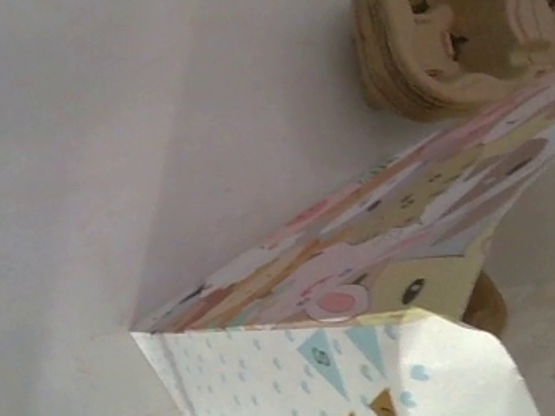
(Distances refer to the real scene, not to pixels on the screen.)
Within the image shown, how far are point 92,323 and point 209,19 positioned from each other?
19.7 centimetres

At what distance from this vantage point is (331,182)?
15.60 inches

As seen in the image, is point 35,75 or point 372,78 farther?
point 372,78

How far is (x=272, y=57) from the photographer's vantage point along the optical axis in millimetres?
401

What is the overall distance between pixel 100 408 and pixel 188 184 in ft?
0.436

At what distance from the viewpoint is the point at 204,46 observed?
385mm

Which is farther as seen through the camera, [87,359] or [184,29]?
[184,29]

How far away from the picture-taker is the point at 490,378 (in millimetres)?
97

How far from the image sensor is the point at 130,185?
35.0 cm

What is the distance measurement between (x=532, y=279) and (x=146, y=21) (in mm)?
277

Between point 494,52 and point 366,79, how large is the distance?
87mm

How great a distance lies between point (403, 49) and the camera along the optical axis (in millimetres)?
345

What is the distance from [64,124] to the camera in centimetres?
34.3

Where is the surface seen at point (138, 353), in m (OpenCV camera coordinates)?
(-0.075, 0.079, 0.333)

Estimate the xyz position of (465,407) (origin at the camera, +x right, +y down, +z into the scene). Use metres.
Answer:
(0.031, 0.033, 0.101)

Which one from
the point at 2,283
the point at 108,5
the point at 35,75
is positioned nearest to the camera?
the point at 2,283

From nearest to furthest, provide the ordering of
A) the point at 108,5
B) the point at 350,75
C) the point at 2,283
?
the point at 2,283, the point at 108,5, the point at 350,75

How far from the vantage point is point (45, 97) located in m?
0.342

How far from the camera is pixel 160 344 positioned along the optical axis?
26.6 cm

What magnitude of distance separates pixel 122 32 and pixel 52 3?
4.1cm

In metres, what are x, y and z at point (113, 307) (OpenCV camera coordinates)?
(-0.089, 0.054, 0.333)

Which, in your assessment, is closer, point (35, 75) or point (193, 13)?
point (35, 75)

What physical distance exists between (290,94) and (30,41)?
15.7cm
